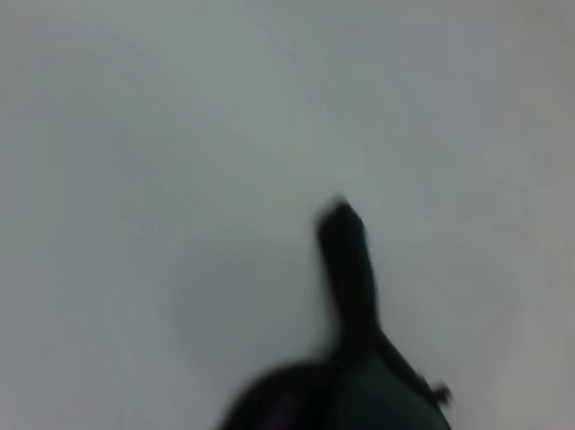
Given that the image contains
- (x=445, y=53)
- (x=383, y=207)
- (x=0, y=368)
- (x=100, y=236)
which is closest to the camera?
(x=0, y=368)

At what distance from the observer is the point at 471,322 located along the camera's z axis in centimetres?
28.5

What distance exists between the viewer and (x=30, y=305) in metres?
0.235

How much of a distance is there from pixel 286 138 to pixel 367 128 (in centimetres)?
3.1

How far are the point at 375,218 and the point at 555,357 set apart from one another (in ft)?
0.215

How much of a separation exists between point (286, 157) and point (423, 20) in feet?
0.324

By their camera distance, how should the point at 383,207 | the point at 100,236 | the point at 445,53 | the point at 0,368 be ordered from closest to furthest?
1. the point at 0,368
2. the point at 100,236
3. the point at 383,207
4. the point at 445,53

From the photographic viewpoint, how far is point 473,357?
0.908 ft

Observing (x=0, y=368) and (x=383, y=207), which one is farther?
(x=383, y=207)

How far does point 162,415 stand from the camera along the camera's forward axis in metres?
0.230

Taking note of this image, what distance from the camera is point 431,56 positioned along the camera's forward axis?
351mm

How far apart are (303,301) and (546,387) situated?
7.4cm

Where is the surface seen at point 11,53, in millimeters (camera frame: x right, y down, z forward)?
(-84, -49, 282)

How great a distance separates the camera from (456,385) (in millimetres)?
269

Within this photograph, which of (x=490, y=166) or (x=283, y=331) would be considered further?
(x=490, y=166)

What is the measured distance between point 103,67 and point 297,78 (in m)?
0.067

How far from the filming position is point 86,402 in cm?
22.5

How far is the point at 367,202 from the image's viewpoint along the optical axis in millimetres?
298

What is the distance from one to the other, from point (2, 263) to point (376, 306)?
0.106 meters

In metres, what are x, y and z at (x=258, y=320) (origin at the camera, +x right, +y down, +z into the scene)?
(-0.008, 0.029, 0.258)

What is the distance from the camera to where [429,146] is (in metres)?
0.323

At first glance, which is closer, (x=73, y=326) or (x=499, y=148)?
(x=73, y=326)

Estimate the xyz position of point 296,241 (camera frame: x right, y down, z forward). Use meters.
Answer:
(0.002, 0.008, 0.279)
